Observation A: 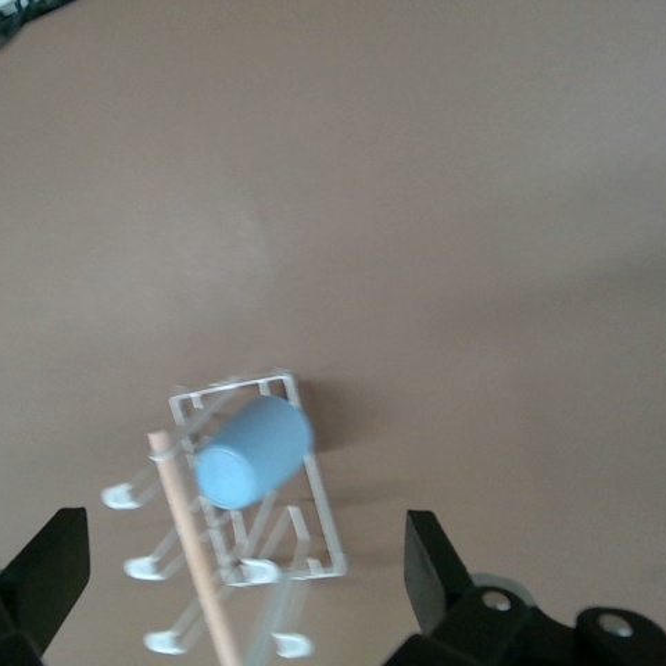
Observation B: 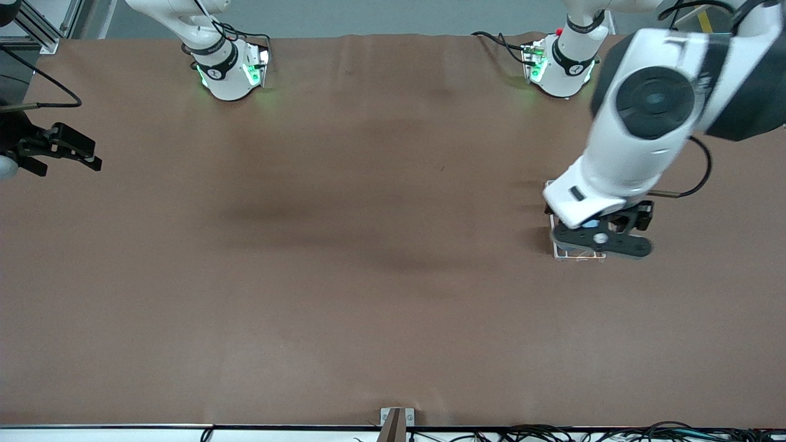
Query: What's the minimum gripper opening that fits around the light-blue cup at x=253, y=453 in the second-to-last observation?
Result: Roughly 0.069 m.
